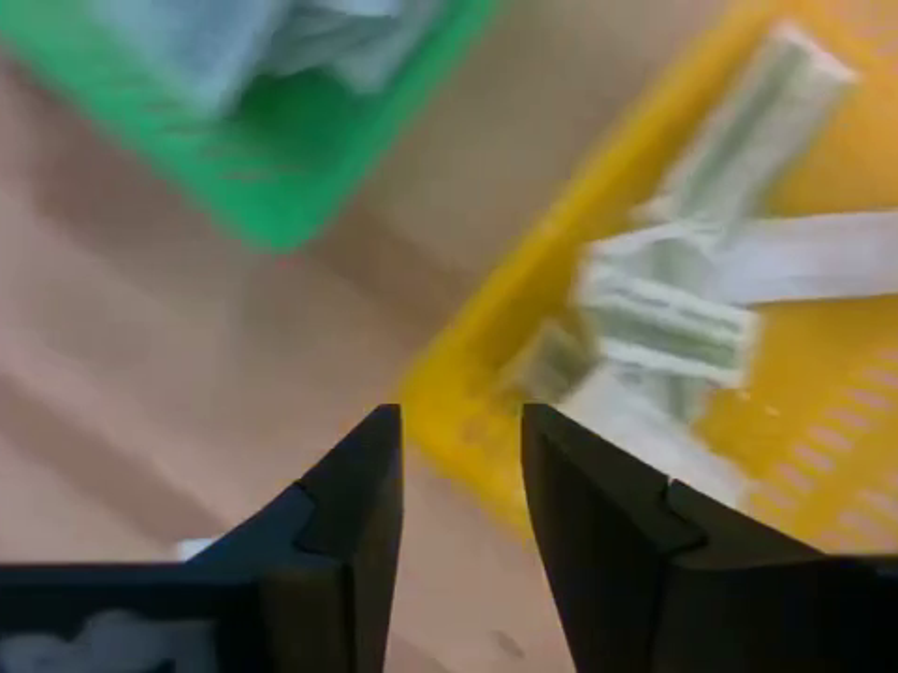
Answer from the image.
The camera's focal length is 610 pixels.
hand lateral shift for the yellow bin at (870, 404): Right 110 millimetres.
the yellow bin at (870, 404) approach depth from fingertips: 48 millimetres.
